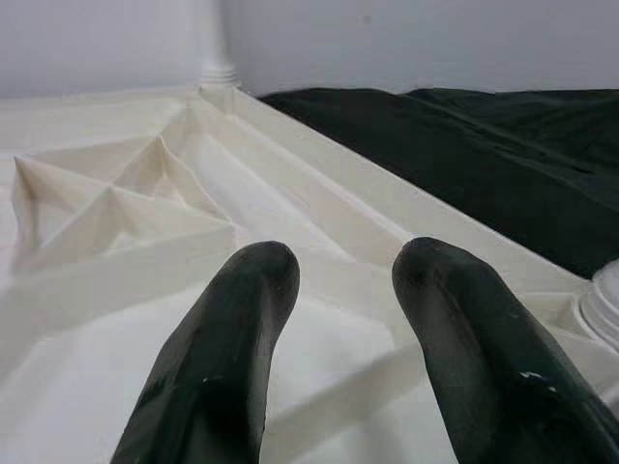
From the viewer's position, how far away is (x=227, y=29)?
421 millimetres

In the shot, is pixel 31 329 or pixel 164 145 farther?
pixel 164 145

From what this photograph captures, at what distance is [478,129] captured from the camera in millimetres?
409

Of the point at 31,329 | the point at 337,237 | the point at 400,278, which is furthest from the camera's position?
the point at 337,237

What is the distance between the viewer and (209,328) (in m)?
0.063

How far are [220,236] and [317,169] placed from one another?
10.4 cm

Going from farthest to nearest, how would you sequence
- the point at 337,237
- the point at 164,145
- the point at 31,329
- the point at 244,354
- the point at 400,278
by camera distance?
the point at 164,145 → the point at 337,237 → the point at 31,329 → the point at 400,278 → the point at 244,354

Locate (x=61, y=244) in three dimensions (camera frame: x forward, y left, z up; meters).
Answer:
(0.193, 0.126, -0.007)

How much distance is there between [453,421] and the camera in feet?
0.237

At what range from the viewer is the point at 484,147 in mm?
371

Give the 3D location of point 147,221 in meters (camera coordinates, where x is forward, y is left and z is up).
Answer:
(0.227, 0.097, 0.005)

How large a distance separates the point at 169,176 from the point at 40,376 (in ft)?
0.582

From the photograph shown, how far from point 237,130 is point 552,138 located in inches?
12.68

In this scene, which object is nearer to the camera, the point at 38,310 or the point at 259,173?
the point at 38,310

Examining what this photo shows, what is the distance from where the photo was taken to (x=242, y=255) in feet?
0.279

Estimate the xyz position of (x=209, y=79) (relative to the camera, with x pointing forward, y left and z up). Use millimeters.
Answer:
(425, 114, 162)

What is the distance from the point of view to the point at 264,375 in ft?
0.223

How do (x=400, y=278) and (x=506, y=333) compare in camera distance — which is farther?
(x=400, y=278)

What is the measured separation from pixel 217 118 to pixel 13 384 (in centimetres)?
27.9

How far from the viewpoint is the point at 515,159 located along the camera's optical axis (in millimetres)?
352

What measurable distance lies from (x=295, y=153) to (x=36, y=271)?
186 mm

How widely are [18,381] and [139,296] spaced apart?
5.5 cm

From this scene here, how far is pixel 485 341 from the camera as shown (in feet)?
0.202
